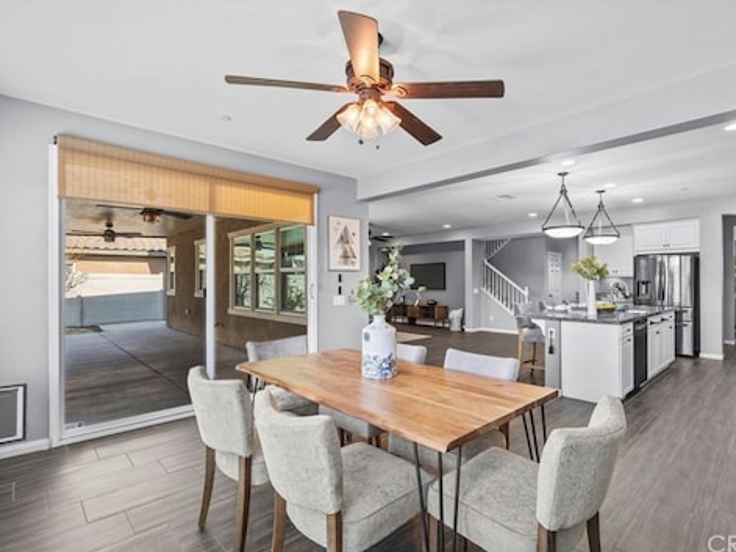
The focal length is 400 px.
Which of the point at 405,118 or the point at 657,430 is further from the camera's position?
the point at 657,430

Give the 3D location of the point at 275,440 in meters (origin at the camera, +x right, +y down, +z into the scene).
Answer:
(-0.31, 0.57, 1.42)

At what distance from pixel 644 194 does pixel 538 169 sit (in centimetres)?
255

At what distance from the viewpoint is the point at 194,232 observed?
14.0 ft

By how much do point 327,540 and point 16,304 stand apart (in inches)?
121

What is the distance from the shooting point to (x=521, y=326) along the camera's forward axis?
17.1ft

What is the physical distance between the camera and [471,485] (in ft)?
4.95

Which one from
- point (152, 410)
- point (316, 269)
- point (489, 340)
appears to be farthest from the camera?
point (489, 340)

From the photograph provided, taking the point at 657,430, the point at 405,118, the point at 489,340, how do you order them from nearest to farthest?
1. the point at 405,118
2. the point at 657,430
3. the point at 489,340

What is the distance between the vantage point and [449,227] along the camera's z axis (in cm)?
984

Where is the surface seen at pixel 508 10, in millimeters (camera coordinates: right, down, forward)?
(699, -1306, 1912)

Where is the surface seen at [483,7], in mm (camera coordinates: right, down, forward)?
(570, -1305, 1903)

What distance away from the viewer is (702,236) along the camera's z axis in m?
6.12

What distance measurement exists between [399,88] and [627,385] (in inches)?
154

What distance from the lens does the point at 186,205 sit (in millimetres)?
3855

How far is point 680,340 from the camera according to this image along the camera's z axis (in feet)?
20.2

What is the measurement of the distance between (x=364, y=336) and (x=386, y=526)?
963mm

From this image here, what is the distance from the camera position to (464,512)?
56.4 inches

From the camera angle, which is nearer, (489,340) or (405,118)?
(405,118)

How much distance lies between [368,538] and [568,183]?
5.14 meters

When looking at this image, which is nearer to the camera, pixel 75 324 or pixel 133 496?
pixel 133 496

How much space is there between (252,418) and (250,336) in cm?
328

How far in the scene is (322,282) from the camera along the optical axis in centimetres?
488
